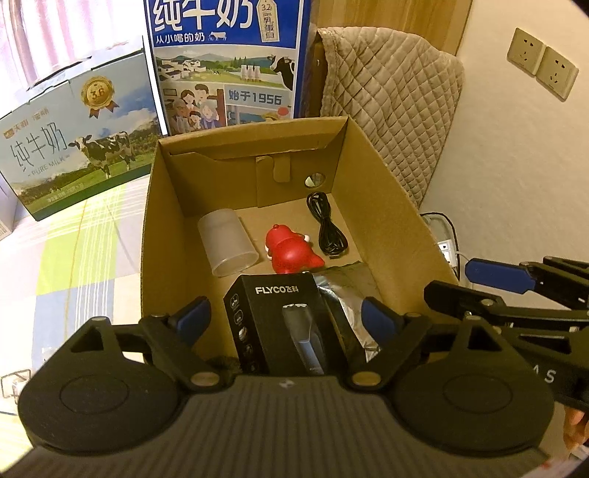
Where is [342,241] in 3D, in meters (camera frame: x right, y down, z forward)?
(0.066, 0.009, 0.322)

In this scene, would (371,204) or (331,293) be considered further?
(371,204)

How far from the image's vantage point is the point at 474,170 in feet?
1.88

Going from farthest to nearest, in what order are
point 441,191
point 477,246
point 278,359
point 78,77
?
point 441,191
point 477,246
point 78,77
point 278,359

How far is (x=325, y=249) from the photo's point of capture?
319 millimetres

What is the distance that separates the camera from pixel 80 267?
11.56 inches

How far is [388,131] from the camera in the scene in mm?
551

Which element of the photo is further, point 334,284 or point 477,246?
point 477,246

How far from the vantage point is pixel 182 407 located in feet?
0.16

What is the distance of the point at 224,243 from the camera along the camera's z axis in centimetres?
29.6

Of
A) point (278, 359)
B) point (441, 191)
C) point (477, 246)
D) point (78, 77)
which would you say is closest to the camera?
point (278, 359)

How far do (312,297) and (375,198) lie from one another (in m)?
0.12

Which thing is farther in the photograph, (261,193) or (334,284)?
(261,193)

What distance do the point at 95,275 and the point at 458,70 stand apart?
0.81m

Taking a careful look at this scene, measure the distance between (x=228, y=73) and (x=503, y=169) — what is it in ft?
2.01

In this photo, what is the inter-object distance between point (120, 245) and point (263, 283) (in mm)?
223

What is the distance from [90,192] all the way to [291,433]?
1.497 feet

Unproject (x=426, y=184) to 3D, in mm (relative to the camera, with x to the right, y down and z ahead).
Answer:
(413, -146, 726)

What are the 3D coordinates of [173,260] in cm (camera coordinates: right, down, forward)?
(-10.9, 2.6, 24.9)

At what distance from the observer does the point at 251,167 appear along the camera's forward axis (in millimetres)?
305

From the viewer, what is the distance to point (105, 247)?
1.034 ft

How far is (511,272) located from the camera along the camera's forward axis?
0.14m

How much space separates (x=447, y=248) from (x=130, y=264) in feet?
2.25
